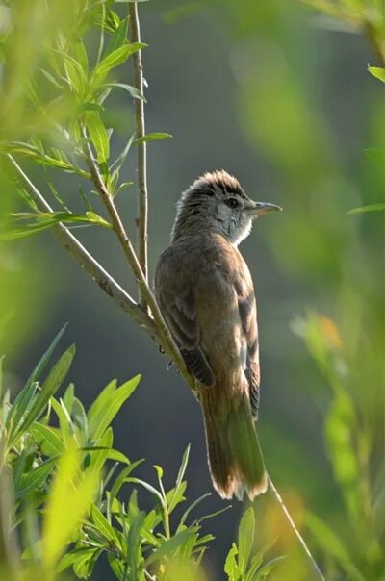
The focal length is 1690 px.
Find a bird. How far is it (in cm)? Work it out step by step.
Position in the image: (218, 323)
Endpoints: (203, 176), (238, 496)
Size in pixels = √((238 - 203)² + (496 - 176)²) = 322 px
Actual size ≈ 17.5 cm
Depth = focal length × actual size / size in pixels = 1690 × 17.5 / 322 = 91.8 cm
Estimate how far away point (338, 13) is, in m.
0.405
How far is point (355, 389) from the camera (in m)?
0.389
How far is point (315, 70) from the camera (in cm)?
37.4
